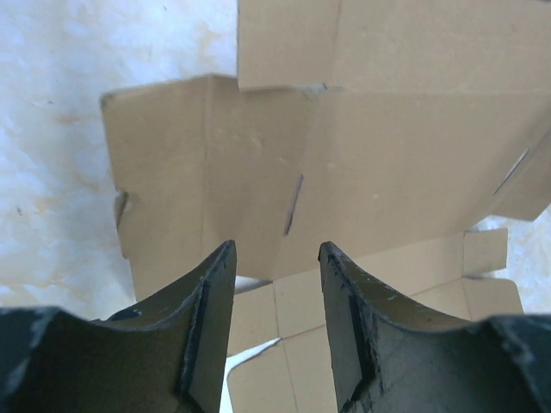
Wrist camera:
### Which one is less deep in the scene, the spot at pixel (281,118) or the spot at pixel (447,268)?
spot at pixel (281,118)

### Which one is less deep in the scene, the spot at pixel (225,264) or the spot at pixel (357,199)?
spot at pixel (225,264)

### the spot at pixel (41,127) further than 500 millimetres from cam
no

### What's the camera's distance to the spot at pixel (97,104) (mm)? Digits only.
287

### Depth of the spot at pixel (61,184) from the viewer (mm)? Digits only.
266

